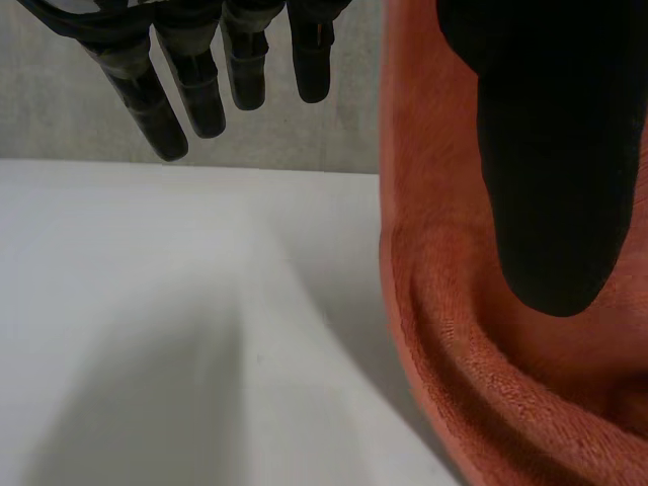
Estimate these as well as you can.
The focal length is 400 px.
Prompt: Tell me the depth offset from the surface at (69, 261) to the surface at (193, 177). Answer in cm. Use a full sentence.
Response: The camera's distance to the surface at (193, 177) is greater than its distance to the surface at (69, 261) by 28.4 cm.

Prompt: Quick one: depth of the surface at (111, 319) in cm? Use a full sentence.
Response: The surface at (111, 319) is at a depth of 26.3 cm.

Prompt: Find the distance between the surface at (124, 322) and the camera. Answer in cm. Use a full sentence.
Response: In camera coordinates, the surface at (124, 322) has a depth of 26.1 cm.

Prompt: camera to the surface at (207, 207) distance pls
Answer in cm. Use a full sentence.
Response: The scene depth at the surface at (207, 207) is 49.1 cm.

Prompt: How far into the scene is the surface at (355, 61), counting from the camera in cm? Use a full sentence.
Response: In this image, the depth of the surface at (355, 61) is roughly 67.3 cm.

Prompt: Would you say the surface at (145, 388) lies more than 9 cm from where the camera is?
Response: Yes.

